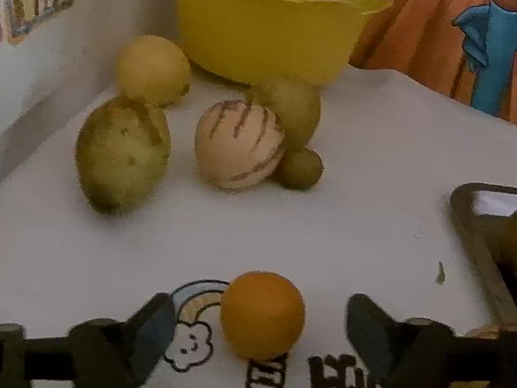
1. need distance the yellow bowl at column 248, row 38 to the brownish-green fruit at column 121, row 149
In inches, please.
Approximately 7 inches.
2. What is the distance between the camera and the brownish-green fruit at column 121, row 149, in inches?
Approximately 8 inches.
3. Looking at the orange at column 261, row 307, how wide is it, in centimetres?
Approximately 3 centimetres.
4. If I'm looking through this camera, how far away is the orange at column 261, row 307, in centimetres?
Approximately 15 centimetres.
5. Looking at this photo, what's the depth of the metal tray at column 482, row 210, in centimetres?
Approximately 28 centimetres.
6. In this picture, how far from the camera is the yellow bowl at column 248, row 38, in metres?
Approximately 0.33 metres.
